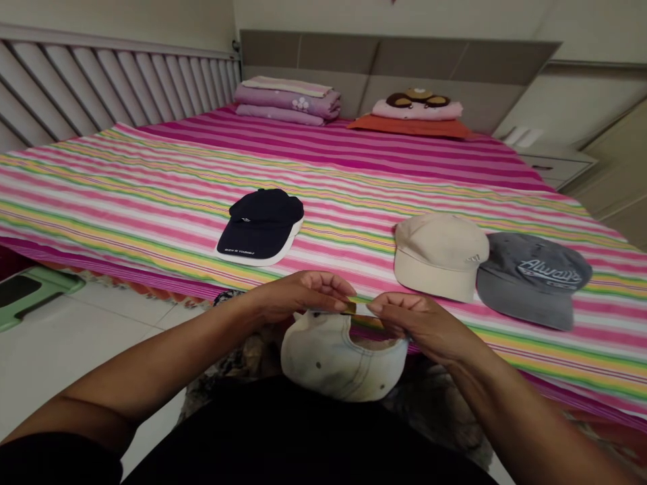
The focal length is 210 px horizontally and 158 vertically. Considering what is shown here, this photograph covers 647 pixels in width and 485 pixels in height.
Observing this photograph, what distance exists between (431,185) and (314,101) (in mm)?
1125

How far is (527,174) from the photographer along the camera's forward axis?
1.064m

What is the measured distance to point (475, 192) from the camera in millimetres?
820

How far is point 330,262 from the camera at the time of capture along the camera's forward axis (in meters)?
0.468

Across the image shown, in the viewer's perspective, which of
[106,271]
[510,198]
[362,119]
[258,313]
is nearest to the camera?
[258,313]

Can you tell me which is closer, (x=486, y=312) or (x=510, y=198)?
(x=486, y=312)

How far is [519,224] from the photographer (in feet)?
2.267

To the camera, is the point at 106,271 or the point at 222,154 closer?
the point at 106,271

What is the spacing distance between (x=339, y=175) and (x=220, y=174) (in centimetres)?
43.9

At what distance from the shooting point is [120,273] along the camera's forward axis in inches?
23.20

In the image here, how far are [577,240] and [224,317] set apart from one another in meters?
0.904

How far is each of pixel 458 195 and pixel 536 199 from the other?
28.2cm

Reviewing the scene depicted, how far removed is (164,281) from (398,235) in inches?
26.24

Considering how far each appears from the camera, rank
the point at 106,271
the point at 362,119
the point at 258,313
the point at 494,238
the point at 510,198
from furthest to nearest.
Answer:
the point at 362,119
the point at 510,198
the point at 106,271
the point at 494,238
the point at 258,313

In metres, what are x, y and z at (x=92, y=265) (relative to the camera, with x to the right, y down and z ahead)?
(-0.729, 0.098, 0.581)

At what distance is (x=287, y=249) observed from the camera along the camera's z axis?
1.556 ft

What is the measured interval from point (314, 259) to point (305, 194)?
1.026 feet

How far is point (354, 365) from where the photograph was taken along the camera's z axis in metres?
0.219

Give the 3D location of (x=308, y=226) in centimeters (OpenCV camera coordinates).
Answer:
(-4.3, -5.5, 55.2)

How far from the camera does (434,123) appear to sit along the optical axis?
4.502 ft

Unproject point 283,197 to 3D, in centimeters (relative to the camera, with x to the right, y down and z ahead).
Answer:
(-9.4, -13.6, 47.7)

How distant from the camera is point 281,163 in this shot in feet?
2.802

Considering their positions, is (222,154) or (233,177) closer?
(233,177)
